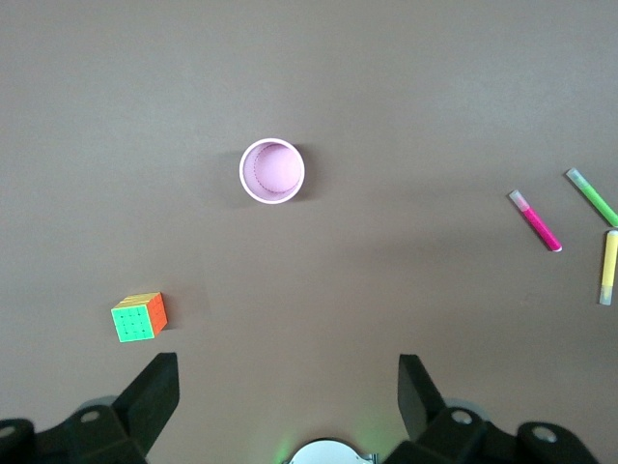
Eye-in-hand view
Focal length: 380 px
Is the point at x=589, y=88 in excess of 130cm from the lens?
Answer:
No.
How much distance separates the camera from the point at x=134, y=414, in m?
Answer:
About 0.12m.
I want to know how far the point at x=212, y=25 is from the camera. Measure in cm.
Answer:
About 57cm.
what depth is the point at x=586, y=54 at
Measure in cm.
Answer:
About 57cm.
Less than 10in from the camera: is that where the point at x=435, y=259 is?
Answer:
No.
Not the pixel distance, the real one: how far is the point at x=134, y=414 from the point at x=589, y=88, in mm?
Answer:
About 732mm.
